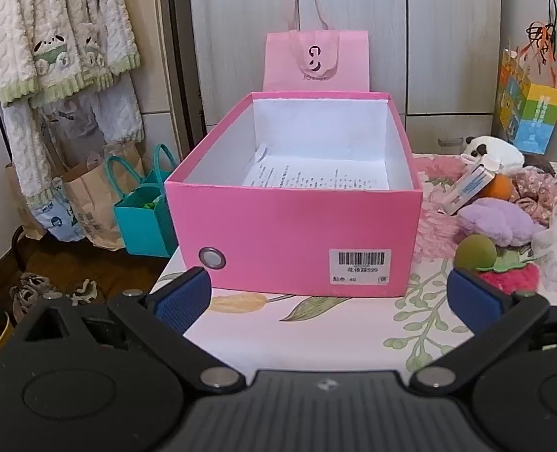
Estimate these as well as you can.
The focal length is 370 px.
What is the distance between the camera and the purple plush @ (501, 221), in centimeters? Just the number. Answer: 32
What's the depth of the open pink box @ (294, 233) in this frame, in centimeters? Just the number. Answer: 28
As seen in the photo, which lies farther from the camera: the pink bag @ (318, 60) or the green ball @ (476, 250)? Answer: pink bag
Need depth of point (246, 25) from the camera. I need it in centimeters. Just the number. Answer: 104
